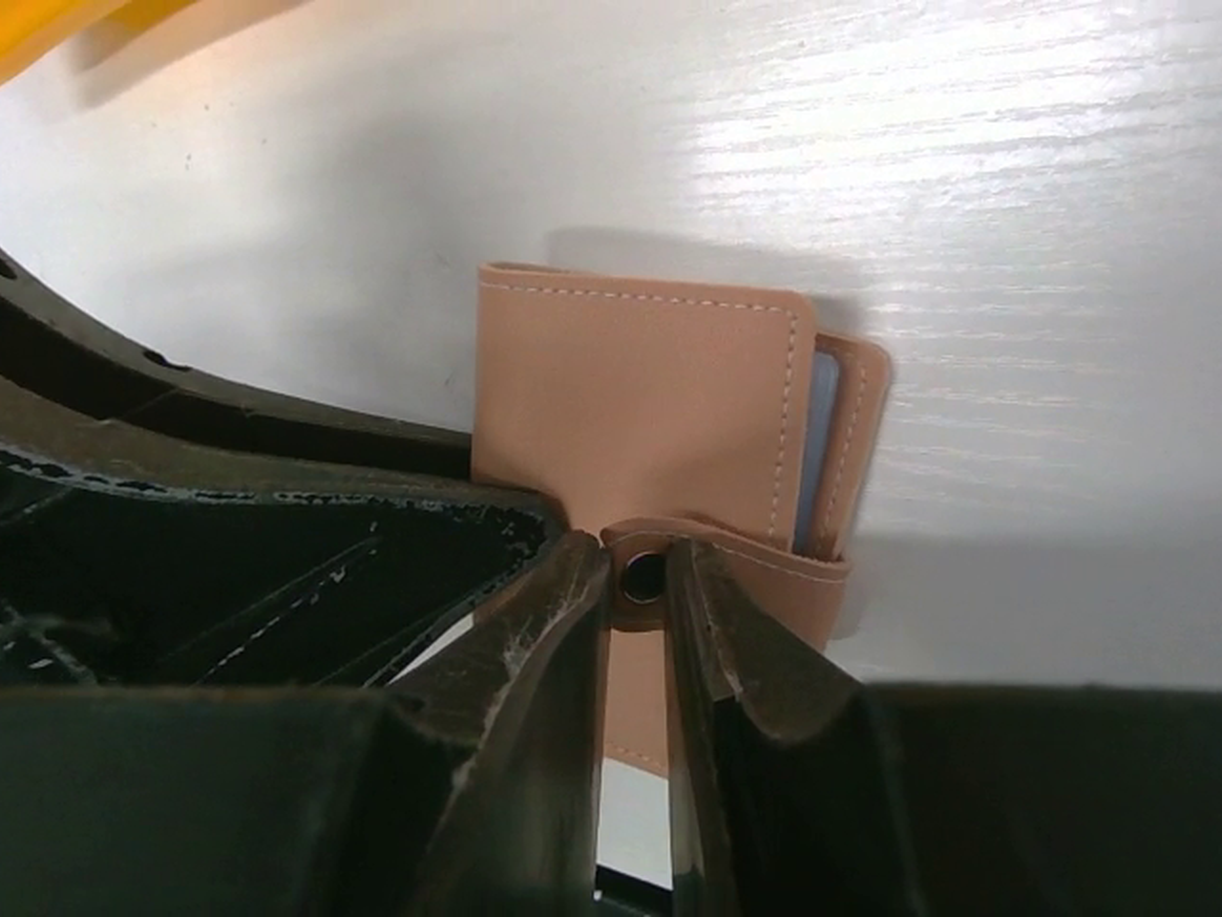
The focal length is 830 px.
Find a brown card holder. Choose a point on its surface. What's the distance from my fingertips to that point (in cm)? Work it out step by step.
Where the fingertips would meet: at (638, 556), depth ≈ 14.9 cm
Brown card holder: at (644, 373), depth ≈ 15.8 cm
Forward = object depth - fingertip depth = 15.8 - 14.9 = 0.9 cm
Right of the fingertips ≈ 0.1 cm
Down from the fingertips ≈ -3.4 cm
Distance = √(forward² + right² + down²) = √(0.9² + 0.1² + (-3.4)²) = 3.5 cm
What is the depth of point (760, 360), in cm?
14.9
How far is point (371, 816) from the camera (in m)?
0.03
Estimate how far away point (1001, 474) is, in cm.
14.3
